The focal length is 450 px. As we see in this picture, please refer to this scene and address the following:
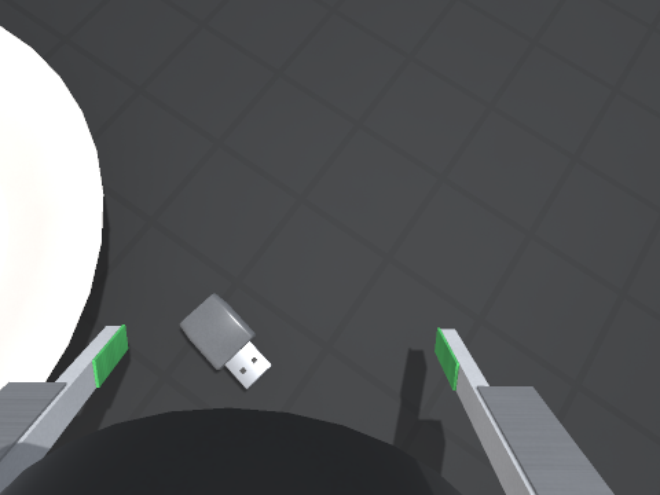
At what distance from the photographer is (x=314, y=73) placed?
20.2 centimetres

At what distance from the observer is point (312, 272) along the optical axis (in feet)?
0.58

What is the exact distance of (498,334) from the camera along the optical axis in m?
0.18

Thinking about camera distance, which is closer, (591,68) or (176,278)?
(176,278)

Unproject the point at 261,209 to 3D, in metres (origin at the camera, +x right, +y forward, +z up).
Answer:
(-0.028, 0.183, 0.015)

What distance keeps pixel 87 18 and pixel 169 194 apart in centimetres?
9.5

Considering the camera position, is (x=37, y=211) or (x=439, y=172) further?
(x=439, y=172)

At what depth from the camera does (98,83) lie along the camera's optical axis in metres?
0.19

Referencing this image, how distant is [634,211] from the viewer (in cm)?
19.5

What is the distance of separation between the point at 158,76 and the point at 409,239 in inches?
5.09

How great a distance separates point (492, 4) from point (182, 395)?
0.729ft

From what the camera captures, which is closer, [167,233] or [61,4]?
[167,233]

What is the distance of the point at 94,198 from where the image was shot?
156 mm

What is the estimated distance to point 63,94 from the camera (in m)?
0.17

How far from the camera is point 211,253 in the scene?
17.7cm

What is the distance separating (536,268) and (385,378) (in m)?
0.08

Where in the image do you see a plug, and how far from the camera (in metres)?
(226,340), 0.162 metres

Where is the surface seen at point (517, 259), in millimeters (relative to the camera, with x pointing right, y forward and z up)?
(76, 185, -5)
